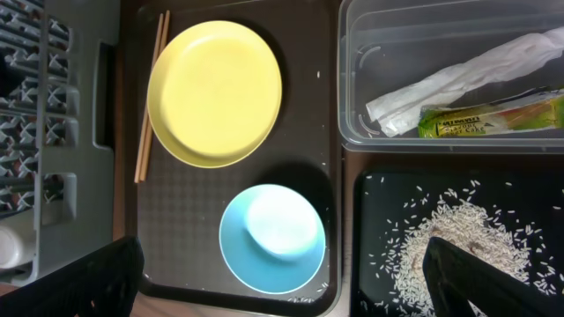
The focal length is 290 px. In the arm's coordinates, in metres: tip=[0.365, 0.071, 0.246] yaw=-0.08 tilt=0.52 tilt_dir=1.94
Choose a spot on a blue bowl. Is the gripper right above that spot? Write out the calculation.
Blue bowl: at (275, 276)
Going straight down, the gripper lands at: (332, 194)
Offset right in the picture ≈ -0.065 m
Offset up in the picture ≈ -0.094 m
Picture right, in the arm's axes = (cos(yaw), sin(yaw)) = (cos(-0.08), sin(-0.08)) = (0.997, -0.080)
Picture up, in the arm's axes = (-sin(yaw), cos(yaw)) = (0.080, 0.997)
Move = offset right · picture right + offset up · picture up = -0.065 · (0.997, -0.080) + (-0.094) · (0.080, 0.997) = (-0.072, -0.089) m
New position = tip + move = (0.365, 0.071) + (-0.072, -0.089) = (0.293, -0.018) m
Distance to move = √((-0.072)² + (-0.089)²) = 0.114 m
Lined up (within 0.02 m)? 0.114 ≥ 0.02, so no
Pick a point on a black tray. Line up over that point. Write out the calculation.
Black tray: at (187, 193)
Going straight down, the gripper lands at: (332, 194)
Offset right in the picture ≈ -0.195 m
Offset up in the picture ≈ -0.004 m
Picture right, in the arm's axes = (cos(yaw), sin(yaw)) = (cos(-0.08), sin(-0.08)) = (0.997, -0.080)
Picture up, in the arm's axes = (-sin(yaw), cos(yaw)) = (0.080, 0.997)
Move = offset right · picture right + offset up · picture up = -0.195 · (0.997, -0.080) + (-0.004) · (0.080, 0.997) = (-0.195, 0.012) m
New position = tip + move = (0.365, 0.071) + (-0.195, 0.012) = (0.170, 0.083) m
Distance to move = √((-0.195)² + 0.012²) = 0.195 m
Lined up before moving (within 0.02 m)? 0.195 ≥ 0.02, so no
